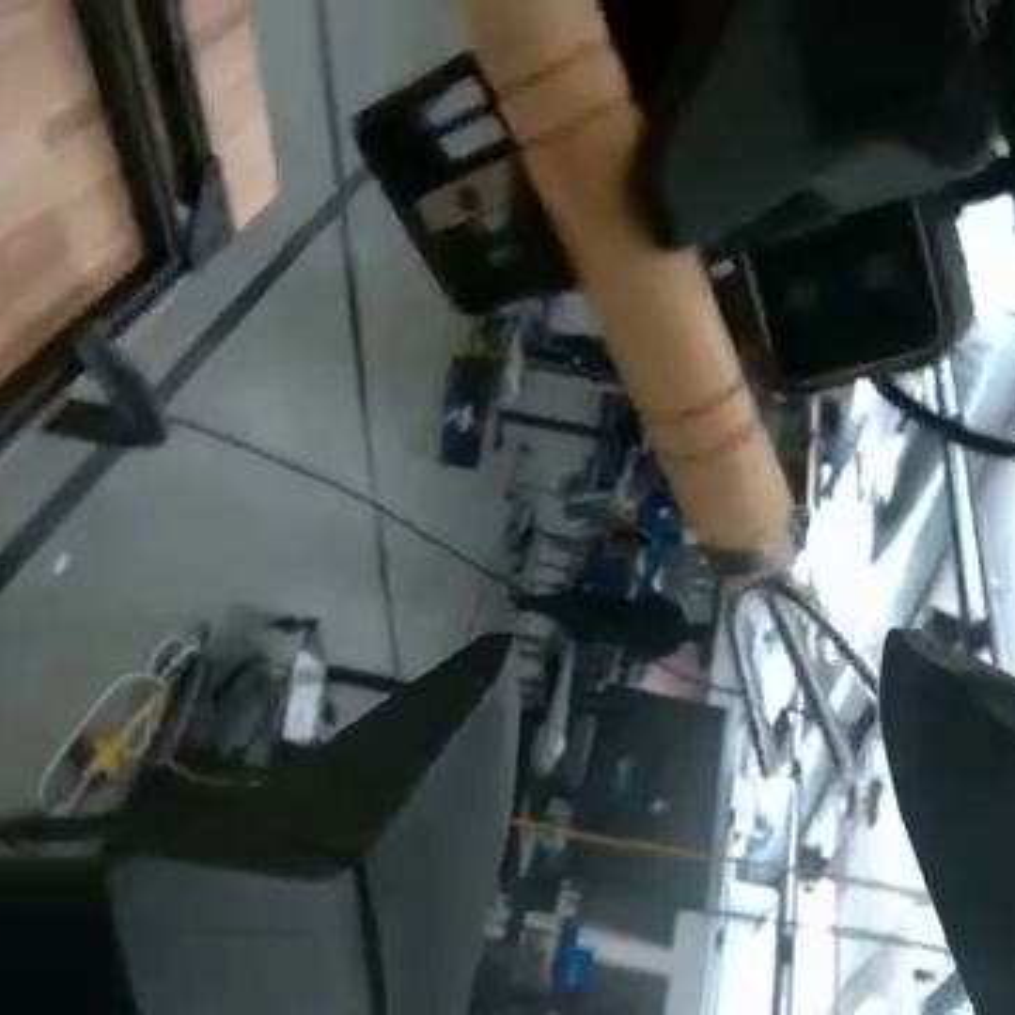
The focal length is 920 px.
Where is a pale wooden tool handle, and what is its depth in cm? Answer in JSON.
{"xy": [545, 52], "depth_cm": 11.6}
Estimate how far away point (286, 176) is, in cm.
255.4
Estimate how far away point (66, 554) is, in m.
1.936
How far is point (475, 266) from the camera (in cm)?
22.7
